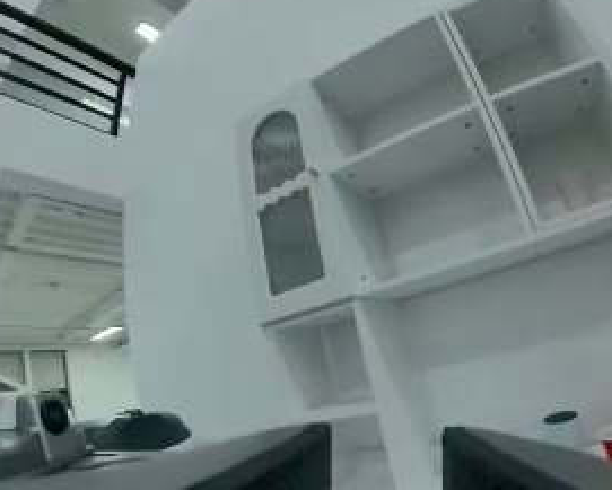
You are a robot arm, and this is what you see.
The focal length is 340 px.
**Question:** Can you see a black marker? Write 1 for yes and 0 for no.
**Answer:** 0

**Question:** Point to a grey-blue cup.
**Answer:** (561, 430)

